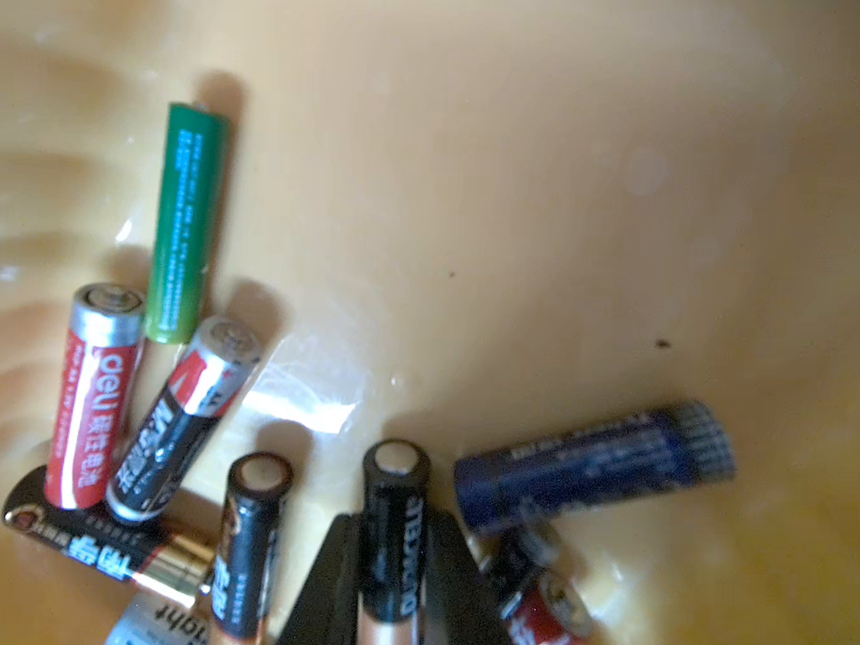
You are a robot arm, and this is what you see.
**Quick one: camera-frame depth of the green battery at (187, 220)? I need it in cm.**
7.8 centimeters.

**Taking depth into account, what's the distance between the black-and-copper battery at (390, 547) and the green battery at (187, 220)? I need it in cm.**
6.8 centimeters.

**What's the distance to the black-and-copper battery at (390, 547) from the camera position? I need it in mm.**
82 millimeters.

